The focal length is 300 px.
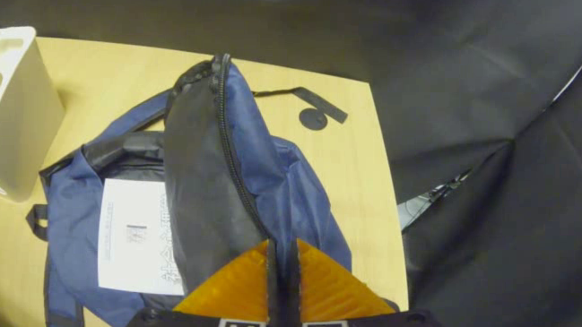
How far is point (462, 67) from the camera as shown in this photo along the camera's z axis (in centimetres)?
51.2

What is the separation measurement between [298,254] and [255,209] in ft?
0.11

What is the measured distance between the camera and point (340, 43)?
528 millimetres

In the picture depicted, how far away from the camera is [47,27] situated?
490mm

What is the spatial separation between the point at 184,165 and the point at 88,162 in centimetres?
27.4

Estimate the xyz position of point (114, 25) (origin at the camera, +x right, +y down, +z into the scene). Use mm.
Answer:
(-393, -342, 504)

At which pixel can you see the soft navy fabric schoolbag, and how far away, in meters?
(242, 168), 0.156 meters

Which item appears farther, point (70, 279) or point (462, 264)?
point (462, 264)

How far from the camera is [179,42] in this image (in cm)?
55.6

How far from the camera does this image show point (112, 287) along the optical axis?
283mm

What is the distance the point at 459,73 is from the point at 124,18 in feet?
2.39

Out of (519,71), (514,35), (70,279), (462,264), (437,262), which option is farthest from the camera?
(437,262)

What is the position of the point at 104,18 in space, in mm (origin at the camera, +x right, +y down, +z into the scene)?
(-410, -355, 480)

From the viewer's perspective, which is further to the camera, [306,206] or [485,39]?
[485,39]

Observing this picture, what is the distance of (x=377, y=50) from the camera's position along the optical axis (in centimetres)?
53.5

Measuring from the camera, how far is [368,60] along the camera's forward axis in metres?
0.57

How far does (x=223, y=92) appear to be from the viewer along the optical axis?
6.18 inches

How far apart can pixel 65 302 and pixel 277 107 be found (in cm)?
52.2
